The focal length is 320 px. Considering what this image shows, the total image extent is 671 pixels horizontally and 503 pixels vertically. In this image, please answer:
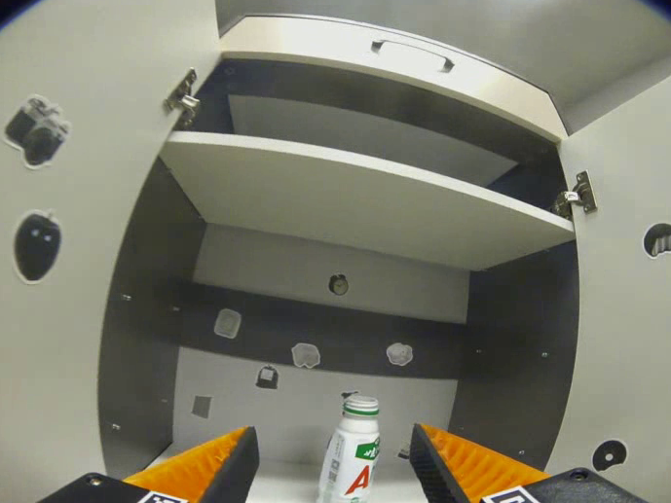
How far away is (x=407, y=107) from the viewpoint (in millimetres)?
375

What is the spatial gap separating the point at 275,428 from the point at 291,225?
1.227ft

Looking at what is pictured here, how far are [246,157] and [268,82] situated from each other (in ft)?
0.546

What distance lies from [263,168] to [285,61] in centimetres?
17.1

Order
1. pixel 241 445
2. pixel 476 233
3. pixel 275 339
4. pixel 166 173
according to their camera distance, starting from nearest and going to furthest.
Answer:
pixel 241 445, pixel 166 173, pixel 476 233, pixel 275 339

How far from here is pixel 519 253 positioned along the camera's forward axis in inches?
16.25

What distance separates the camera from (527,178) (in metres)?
0.419

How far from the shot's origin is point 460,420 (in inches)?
17.37

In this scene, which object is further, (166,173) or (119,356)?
(166,173)

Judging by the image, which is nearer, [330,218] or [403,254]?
[330,218]

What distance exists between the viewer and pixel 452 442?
0.109 meters

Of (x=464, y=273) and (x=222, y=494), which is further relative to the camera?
(x=464, y=273)

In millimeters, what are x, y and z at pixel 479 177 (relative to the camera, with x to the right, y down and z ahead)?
(262, -160, 515)

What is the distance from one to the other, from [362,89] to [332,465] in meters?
0.510

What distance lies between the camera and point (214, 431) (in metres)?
0.402

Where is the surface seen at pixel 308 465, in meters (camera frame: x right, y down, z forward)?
(-0.048, 0.412, 0.412)

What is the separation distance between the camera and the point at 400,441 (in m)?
0.450

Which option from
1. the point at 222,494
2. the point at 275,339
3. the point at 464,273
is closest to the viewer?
the point at 222,494

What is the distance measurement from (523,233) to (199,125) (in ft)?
1.394

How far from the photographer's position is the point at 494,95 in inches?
13.23

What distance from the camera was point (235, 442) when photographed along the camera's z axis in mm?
115

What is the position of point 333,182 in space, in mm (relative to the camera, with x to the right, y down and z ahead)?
(-2, -84, 325)

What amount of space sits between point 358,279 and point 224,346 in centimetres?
25.3
